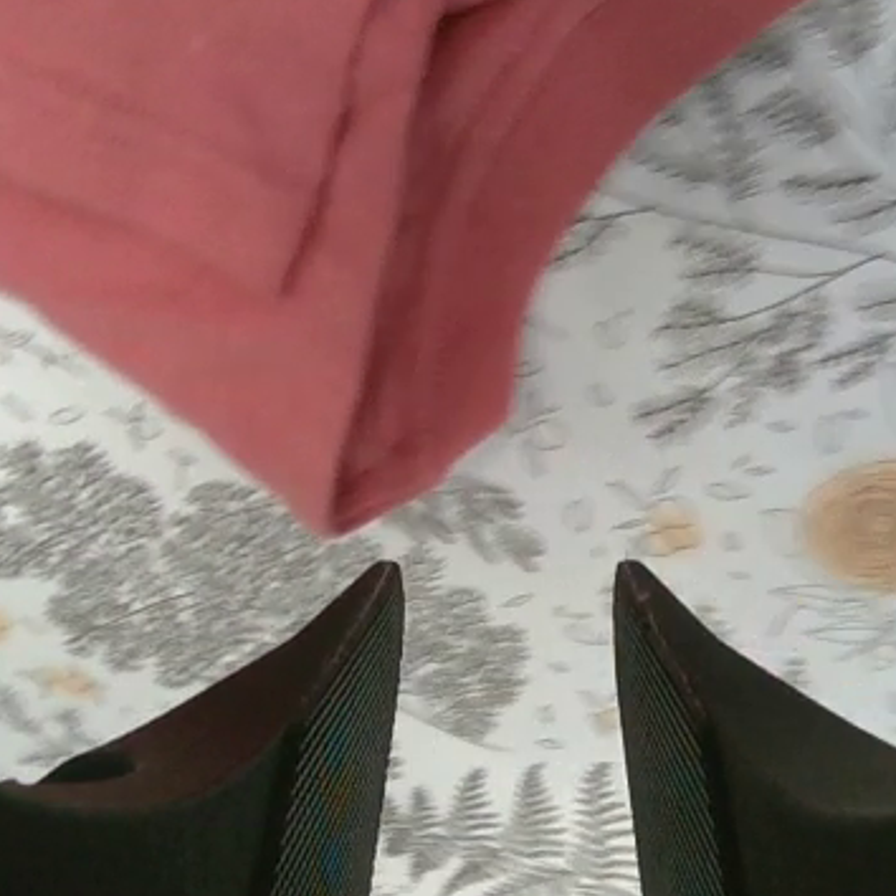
Determine whether the gripper fingers lie to the left or right of the fabric located at (269, 107) in image coordinates. Answer in JSON.
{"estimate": "right"}
i'm wondering: would 8.1 in forward take the fingertips past the fabric located at (269, 107)? Answer in JSON.
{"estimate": true}
